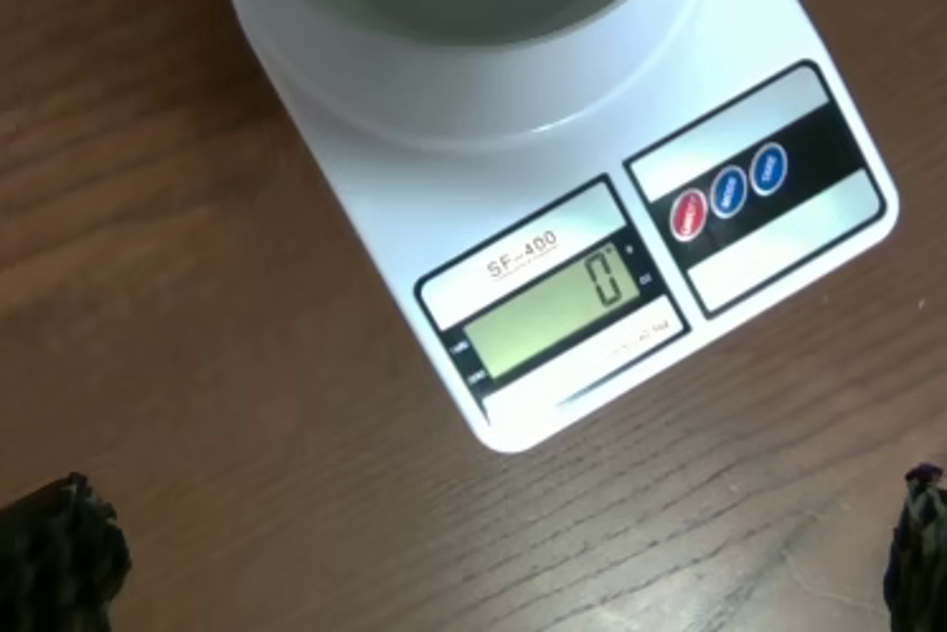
From the jaws, how far left or right is the white scale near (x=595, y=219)? -> Right by 27 mm.
Would the gripper have to move left or right to meet the display? -> Right.
find the forward offset of the display from the fingertips along the gripper's axis -> Roughly 148 mm.
370 mm forward along the gripper axis — would that still leave it short of the white scale? True or false? -> False.
